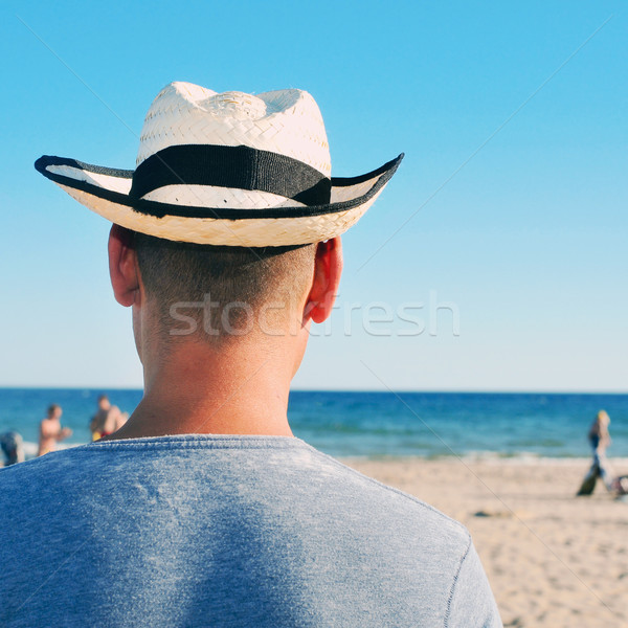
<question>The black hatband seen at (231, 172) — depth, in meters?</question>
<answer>I'd estimate 0.769 m.</answer>
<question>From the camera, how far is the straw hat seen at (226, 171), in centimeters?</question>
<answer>Looks like 76.9 cm.</answer>
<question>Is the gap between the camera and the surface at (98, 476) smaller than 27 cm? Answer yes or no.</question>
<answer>no</answer>
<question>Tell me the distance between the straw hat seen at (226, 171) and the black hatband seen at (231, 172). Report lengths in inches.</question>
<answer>roughly 0.2 in</answer>
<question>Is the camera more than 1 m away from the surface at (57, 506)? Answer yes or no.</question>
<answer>no</answer>
